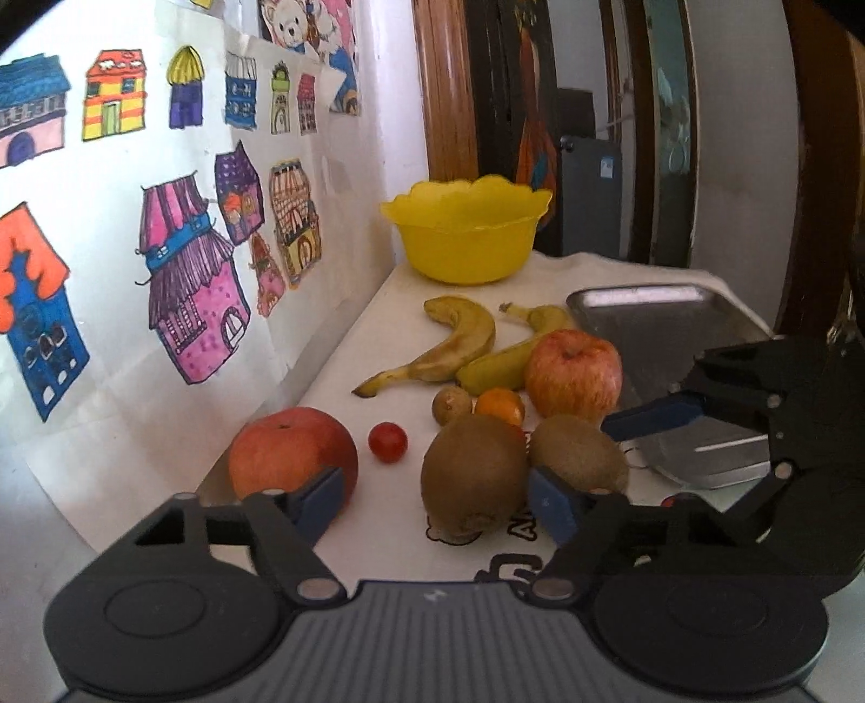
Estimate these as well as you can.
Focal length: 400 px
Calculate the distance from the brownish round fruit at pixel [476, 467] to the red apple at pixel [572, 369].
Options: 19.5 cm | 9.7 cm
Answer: 9.7 cm
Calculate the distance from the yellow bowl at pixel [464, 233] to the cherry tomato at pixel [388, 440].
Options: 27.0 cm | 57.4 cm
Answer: 27.0 cm
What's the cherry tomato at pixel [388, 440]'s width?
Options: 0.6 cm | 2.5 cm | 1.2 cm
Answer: 2.5 cm
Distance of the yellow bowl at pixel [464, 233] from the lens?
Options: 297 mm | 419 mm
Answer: 419 mm
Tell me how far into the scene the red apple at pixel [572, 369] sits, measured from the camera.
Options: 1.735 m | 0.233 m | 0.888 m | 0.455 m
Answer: 0.233 m
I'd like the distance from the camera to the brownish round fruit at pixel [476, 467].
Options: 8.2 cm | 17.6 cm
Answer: 17.6 cm
